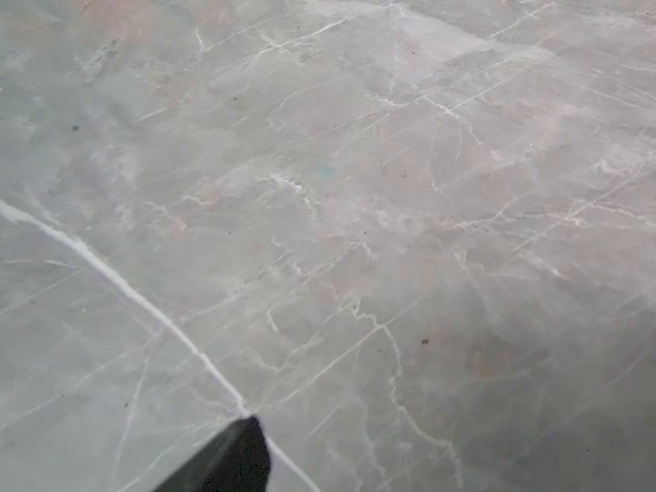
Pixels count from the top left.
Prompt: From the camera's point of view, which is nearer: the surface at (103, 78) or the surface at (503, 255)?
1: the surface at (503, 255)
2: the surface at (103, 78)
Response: 1

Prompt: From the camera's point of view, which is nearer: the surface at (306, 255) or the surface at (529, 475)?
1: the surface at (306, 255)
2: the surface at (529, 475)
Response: 2

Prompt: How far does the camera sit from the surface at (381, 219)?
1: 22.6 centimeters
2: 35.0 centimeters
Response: 1

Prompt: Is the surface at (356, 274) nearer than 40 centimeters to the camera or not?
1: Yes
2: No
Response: 1

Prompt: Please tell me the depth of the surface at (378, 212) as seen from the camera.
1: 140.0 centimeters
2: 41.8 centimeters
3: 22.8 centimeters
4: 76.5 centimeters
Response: 3

